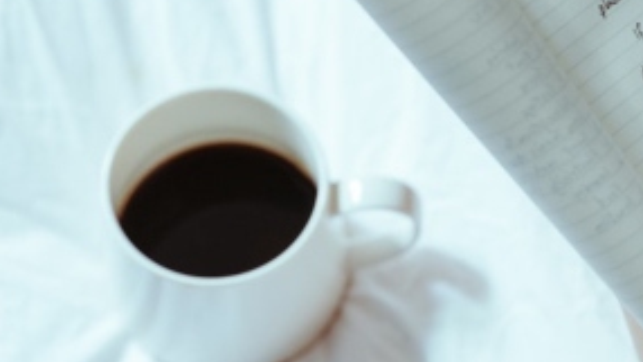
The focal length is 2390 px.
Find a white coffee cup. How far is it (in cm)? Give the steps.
Location: (268, 288)
Edges: (115, 273), (414, 205)
Span in pixels = sqrt((414 - 115)^2 + (273 - 205)^2) = 307 px
Physical span ≈ 11.2 cm
Depth = focal length * physical span / span in pixels = 2390 * 11.2 / 307 = 87.2 cm
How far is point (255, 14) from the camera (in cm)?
97.2
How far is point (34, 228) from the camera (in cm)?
92.0
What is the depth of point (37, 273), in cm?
90.9
